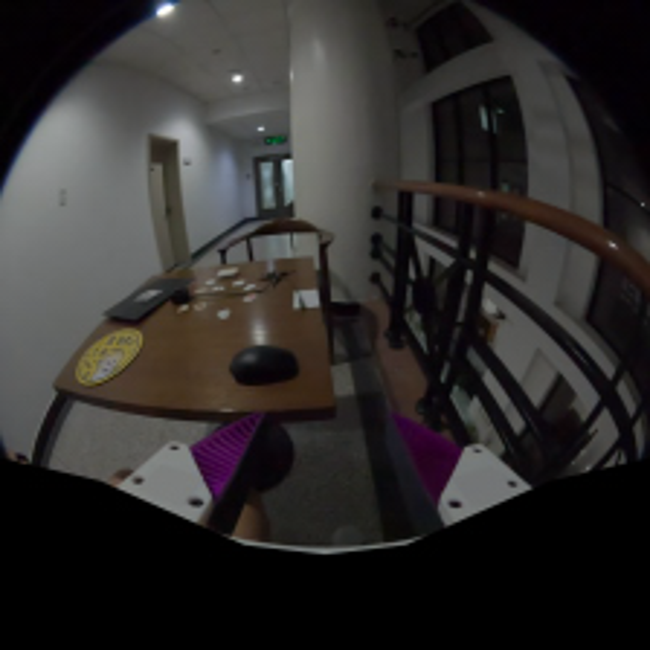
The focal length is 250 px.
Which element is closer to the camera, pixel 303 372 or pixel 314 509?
pixel 303 372

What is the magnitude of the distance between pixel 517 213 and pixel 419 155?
6.424 meters

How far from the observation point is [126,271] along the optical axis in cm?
204.5

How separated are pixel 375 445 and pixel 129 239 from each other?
2979 mm

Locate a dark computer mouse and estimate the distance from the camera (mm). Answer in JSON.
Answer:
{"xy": [265, 364], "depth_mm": 382}

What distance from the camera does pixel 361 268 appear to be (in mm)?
1837

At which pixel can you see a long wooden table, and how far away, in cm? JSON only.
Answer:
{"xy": [190, 349], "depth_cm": 45.8}

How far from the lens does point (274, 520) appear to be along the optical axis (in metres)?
0.778

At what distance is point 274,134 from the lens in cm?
541.9

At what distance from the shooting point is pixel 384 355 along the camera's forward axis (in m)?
1.433

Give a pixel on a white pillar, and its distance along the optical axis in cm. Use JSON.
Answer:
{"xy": [340, 146], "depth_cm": 137.2}

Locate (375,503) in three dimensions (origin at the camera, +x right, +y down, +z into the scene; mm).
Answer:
(210, 747, 847)

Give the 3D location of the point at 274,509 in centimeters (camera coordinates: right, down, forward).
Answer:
(-21.2, 76.6, 82.6)

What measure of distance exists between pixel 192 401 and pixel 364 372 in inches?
52.08

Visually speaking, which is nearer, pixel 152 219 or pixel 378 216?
pixel 378 216

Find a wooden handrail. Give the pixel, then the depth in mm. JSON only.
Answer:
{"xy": [526, 210], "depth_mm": 335}

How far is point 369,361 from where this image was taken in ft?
5.470

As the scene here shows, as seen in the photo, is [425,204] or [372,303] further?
[425,204]

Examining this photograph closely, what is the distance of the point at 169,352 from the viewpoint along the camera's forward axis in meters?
0.450

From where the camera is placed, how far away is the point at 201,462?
92 millimetres

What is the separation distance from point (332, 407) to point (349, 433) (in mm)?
947
